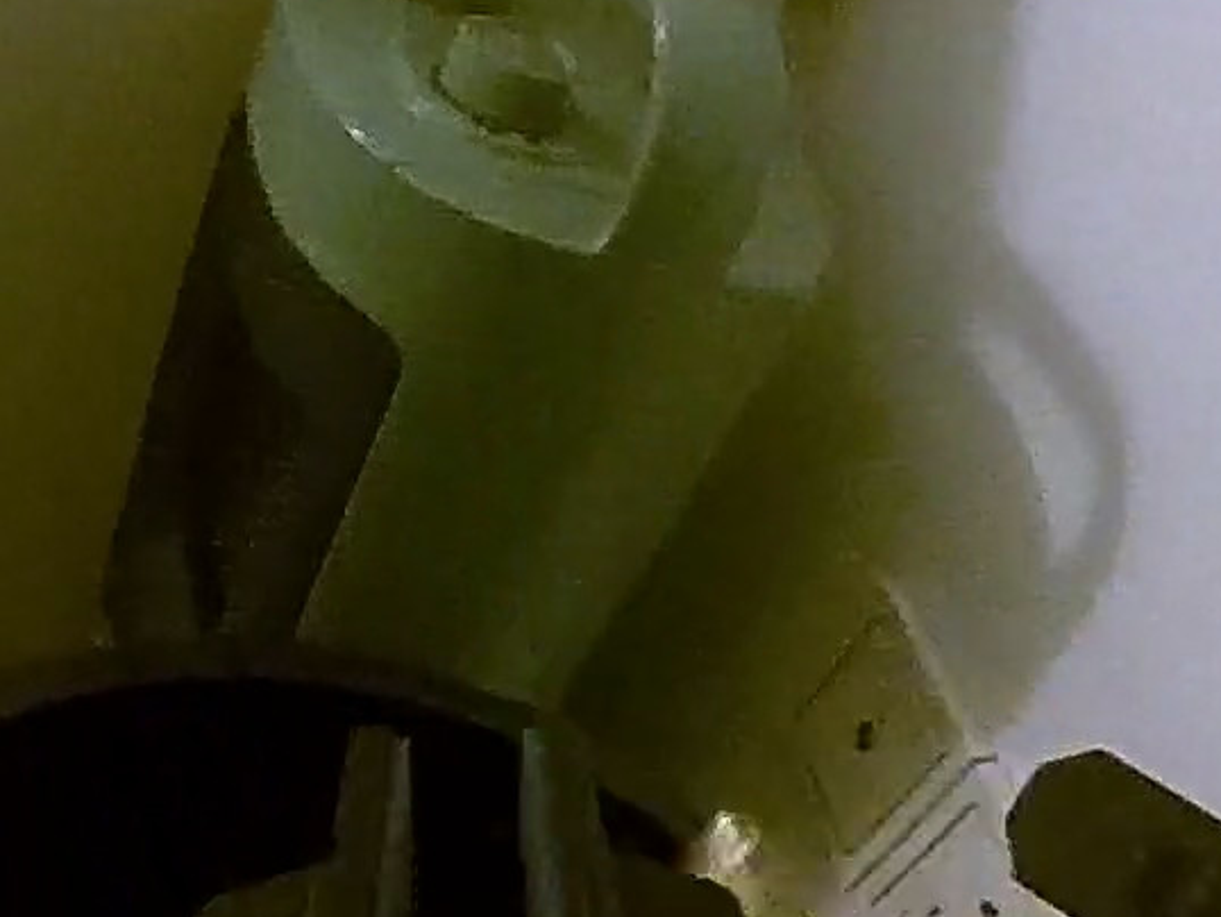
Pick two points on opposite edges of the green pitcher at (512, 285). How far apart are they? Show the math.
True size ~ 18.6 cm
Edges: (214, 193), (769, 364)
Apparent size = sqrt((769 - 214)**2 + (364 - 193)**2) = 581 px
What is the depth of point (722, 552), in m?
0.630
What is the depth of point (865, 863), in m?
0.508
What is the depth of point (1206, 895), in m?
0.135
